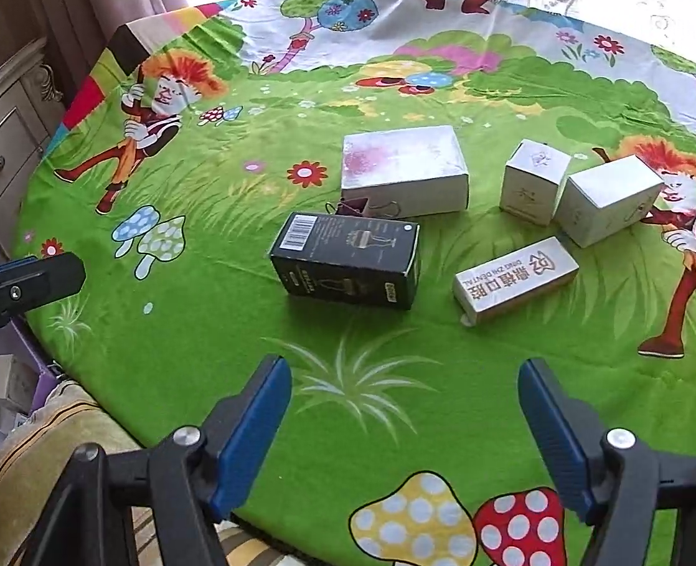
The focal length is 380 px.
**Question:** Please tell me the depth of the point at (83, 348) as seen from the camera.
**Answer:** 25.7 cm.

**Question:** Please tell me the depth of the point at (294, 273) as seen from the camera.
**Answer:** 23.1 cm.

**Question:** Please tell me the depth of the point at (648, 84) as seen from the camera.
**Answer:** 31.4 cm.

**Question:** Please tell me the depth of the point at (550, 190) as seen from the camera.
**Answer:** 22.4 cm.

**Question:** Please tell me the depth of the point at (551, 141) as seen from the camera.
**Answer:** 30.3 cm.

